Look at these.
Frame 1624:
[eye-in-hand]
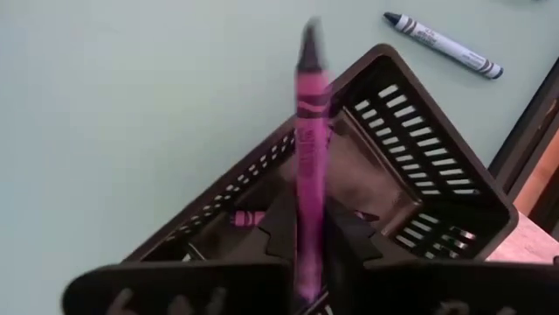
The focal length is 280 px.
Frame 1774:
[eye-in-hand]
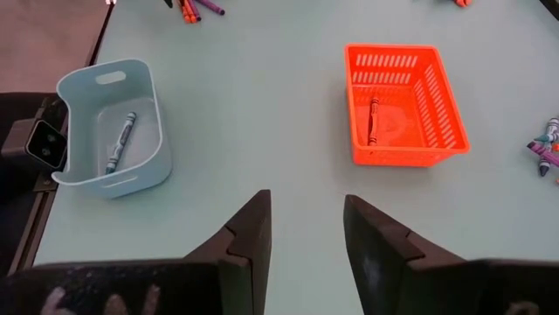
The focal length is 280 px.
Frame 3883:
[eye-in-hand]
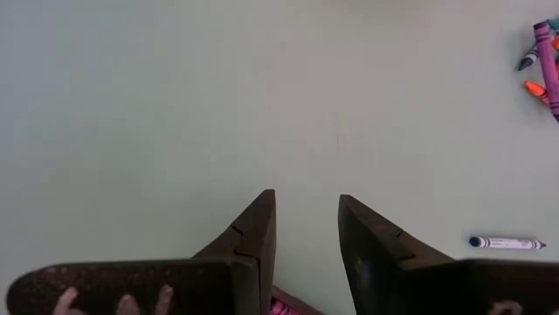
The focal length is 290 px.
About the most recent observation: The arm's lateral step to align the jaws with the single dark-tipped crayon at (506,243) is 0.193 m to the right.
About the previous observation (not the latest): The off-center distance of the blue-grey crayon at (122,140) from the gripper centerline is 0.206 m to the left.
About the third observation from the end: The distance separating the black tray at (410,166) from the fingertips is 0.098 m.
